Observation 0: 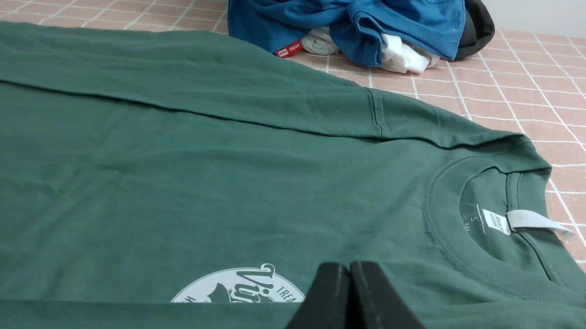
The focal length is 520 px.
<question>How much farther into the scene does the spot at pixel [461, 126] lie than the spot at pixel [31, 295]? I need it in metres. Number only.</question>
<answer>0.162</answer>
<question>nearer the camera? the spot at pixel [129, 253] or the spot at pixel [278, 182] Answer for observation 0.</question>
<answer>spot at pixel [129, 253]</answer>
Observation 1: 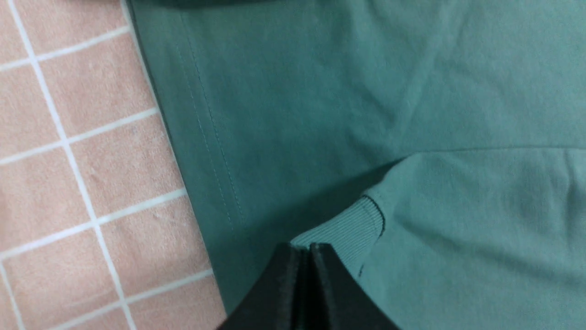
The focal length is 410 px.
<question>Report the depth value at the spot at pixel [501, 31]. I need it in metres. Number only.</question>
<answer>0.183</answer>
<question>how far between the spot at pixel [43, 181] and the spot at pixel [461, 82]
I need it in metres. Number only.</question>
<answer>0.194</answer>
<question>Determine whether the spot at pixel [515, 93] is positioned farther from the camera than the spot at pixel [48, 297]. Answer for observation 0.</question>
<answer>yes</answer>
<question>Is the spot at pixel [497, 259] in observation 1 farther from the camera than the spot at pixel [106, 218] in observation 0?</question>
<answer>no</answer>
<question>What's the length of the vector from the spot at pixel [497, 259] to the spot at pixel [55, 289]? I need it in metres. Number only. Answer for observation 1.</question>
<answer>0.203</answer>
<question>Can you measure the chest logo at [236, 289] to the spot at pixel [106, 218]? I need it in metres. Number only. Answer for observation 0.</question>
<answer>0.105</answer>
